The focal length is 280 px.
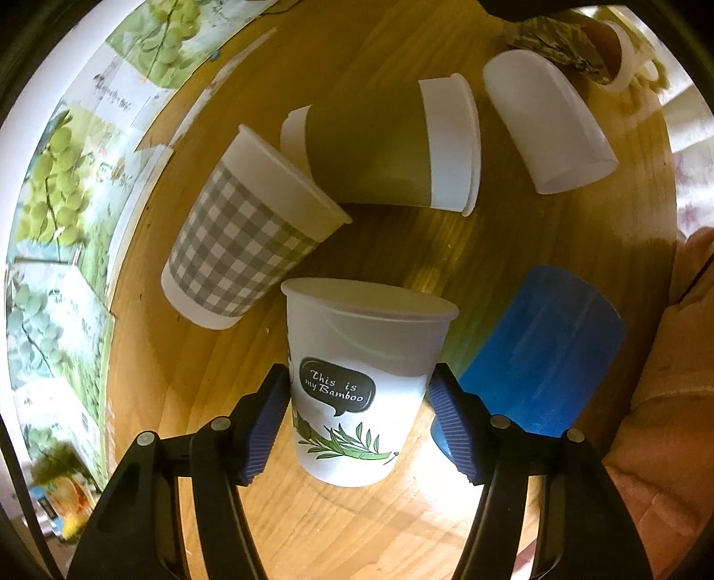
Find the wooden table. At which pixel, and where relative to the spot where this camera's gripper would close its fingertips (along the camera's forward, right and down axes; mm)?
[446,250], offset (15, 50, -61)

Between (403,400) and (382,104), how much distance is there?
0.114 meters

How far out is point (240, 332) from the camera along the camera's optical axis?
15.6 centimetres

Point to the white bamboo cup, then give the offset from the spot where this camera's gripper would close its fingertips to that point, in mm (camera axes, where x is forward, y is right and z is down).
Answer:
[362, 393], offset (-42, 2, -3)

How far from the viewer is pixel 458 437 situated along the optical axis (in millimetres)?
77

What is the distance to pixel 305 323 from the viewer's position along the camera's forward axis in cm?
8.9

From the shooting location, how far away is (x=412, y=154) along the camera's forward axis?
0.303 ft

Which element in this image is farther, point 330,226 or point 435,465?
point 435,465

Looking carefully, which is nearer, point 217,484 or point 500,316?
point 217,484

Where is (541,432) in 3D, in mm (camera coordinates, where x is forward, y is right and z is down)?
(88, 80, 59)

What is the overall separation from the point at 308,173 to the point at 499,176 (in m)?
0.117

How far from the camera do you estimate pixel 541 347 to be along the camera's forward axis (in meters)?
0.093

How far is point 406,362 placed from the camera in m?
0.088

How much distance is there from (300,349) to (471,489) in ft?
0.526

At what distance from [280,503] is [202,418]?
0.281ft

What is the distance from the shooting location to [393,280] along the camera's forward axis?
147mm

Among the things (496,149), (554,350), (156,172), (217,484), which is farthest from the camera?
(156,172)

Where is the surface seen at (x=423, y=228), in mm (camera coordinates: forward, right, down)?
(146, 37, -39)

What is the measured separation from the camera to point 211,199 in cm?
9.3
